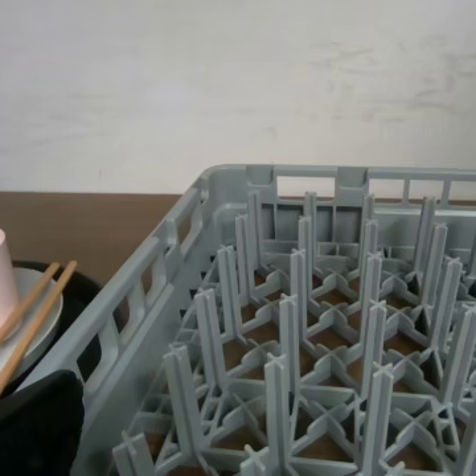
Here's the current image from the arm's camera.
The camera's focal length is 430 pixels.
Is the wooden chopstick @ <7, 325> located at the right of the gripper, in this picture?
No
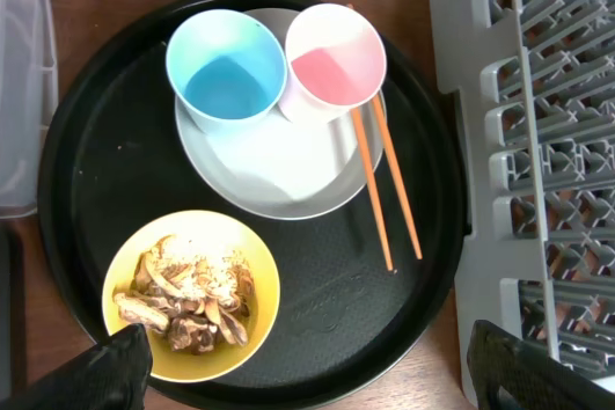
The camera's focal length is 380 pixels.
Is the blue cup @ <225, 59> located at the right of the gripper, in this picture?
No
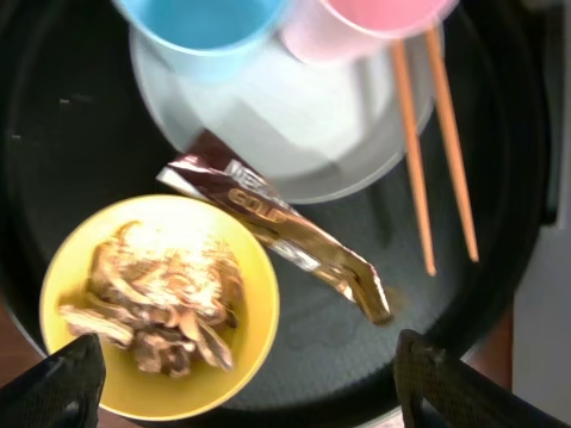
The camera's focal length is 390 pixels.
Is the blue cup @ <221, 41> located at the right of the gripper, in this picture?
No
